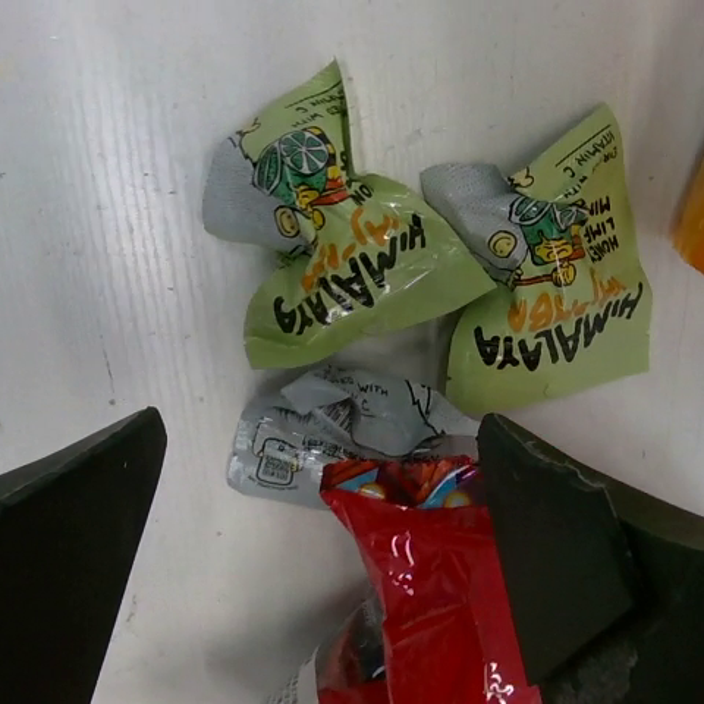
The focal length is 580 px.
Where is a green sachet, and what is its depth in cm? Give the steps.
Pixel: (374, 264)
Endpoints: (235, 133), (378, 332)
Size in pixels = sqrt((378 - 235)**2 + (332 - 133)**2) = 245 px
Real size ~ 8.1 cm
Depth = focal length * real size / size in pixels = 580 * 8.1 / 245 = 19.2 cm
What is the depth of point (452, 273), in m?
0.202
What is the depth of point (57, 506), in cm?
9.5
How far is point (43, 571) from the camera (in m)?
0.091
